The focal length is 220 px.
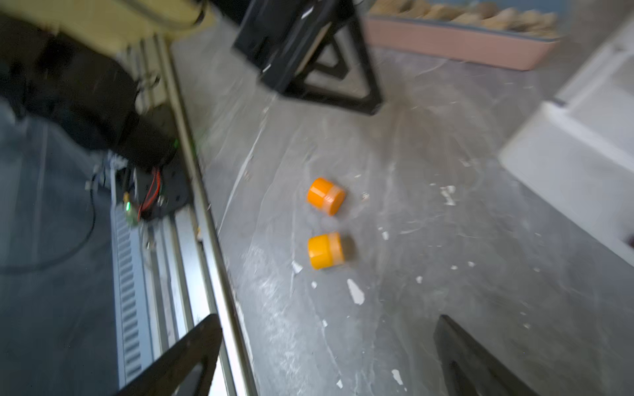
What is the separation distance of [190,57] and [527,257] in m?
0.604

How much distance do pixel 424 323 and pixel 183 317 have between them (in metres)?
0.258

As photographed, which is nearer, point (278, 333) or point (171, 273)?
point (278, 333)

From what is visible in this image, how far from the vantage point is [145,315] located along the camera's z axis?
0.832 feet

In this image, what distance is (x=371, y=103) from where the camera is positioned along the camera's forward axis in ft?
0.592

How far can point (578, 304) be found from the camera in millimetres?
216

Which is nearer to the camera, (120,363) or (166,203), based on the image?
(120,363)

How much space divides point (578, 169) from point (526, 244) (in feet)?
0.275

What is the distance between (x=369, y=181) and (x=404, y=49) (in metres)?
0.215

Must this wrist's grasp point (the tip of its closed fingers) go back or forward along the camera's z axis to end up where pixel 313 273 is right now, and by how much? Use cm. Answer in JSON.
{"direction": "forward", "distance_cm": 15.8}

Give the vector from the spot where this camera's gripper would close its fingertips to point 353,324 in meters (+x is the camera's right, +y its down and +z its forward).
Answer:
(0.032, 0.071, 0.134)

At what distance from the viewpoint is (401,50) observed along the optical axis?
0.365 m

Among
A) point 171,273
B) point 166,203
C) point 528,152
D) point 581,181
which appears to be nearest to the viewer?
point 581,181

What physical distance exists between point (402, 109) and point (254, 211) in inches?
9.85

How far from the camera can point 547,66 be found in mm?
325

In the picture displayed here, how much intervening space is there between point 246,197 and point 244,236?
1.96 inches

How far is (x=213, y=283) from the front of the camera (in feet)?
0.851

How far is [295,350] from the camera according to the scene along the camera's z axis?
8.92 inches

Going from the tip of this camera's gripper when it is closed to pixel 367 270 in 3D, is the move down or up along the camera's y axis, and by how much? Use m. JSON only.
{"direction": "down", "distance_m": 0.023}

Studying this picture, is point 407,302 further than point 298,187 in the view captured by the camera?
No

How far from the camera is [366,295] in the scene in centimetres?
23.9

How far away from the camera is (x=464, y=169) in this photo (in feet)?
0.922

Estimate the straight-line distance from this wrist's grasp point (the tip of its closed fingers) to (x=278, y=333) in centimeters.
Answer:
16.7

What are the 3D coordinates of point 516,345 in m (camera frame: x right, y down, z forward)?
(0.183, 0.129, 0.209)

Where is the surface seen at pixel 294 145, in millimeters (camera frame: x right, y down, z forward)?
(-40, -72, 323)

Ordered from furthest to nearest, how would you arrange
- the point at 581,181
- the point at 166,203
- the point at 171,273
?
the point at 166,203
the point at 171,273
the point at 581,181

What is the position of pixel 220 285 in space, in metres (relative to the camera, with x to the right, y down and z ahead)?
(-0.118, 0.094, 0.256)
